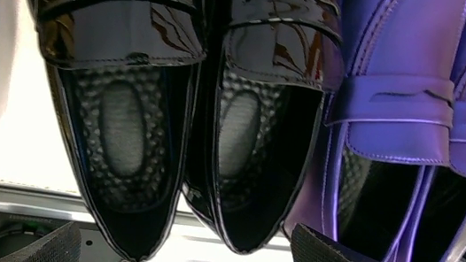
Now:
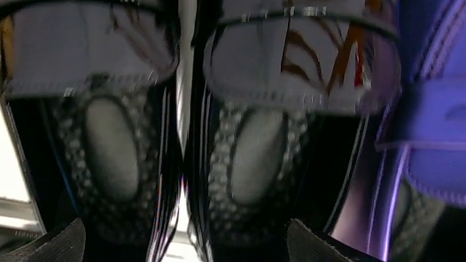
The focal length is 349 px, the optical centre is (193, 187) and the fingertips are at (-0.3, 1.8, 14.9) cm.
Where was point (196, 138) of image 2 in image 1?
[209, 113]
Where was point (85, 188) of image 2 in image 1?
[95, 163]
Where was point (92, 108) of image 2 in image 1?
[110, 92]
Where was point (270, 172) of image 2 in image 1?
[247, 148]
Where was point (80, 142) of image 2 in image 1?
[96, 121]
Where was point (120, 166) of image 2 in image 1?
[128, 144]
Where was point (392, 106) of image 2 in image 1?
[335, 94]
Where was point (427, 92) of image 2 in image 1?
[357, 84]
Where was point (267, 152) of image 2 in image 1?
[245, 132]
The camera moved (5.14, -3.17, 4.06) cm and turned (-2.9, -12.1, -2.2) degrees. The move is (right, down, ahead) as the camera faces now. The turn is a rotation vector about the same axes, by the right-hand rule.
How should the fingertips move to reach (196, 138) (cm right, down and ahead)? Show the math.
Same point in image 1: (209, 113)
Lens distortion: small
Without the rotation = (209, 113) rotated by (2.9, 12.1, 2.2) degrees = (289, 94)
Disparity in x = 289 - 196 = 93 px
Pixels from centre = 289 - 193 = 96 px
Depth = (focal length * move right - pixels from centre * move ahead) / disparity = (349 * 5.14 - 96 * 4.06) / 93 = (1793.86 - 389.76) / 93 = 1404.1 / 93 = 15.1 cm
Right of the camera = (x - centre x) * depth / focal length = (196 - 193) * 15.1 / 349 = 0.1 cm
Down from the camera = (y - centre y) * depth / focal length = (138 - 187) * 15.1 / 349 = -2.1 cm
Offset = (right, down, depth) - fingertips = (0.1, -2.1, 15.1) - (-0.3, 1.8, 14.9) = (0.4, -3.9, 0.2) cm
Between the fingers? no
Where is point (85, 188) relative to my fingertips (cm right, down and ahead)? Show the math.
Same point in image 1: (95, 163)
Lens distortion: small
Without the rotation = (95, 163) rotated by (2.9, 12.1, 2.2) degrees = (172, 144)
Disparity in x = 172 - 85 = 87 px
Pixels from centre = 172 - 193 = -21 px
Depth = (focal length * move right - pixels from centre * move ahead) / disparity = (349 * 5.14 - (-21) * 4.06) / 87 = (1793.86 - (-85.26)) / 87 = 1879.12 / 87 = 21.6 cm
Right of the camera = (x - centre x) * depth / focal length = (85 - 193) * 21.6 / 349 = -6.7 cm
Down from the camera = (y - centre y) * depth / focal length = (188 - 187) * 21.6 / 349 = 0.1 cm
Offset = (right, down, depth) - fingertips = (-6.7, 0.1, 21.6) - (-0.3, 1.8, 14.9) = (-6.4, -1.7, 6.7) cm
Between the fingers? no
